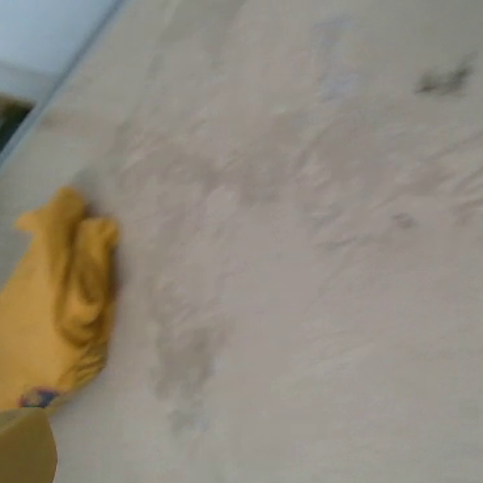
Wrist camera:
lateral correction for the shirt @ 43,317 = Left
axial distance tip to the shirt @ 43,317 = 30.0 cm
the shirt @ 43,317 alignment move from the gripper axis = Left: 23.5 cm, down: 18.2 cm
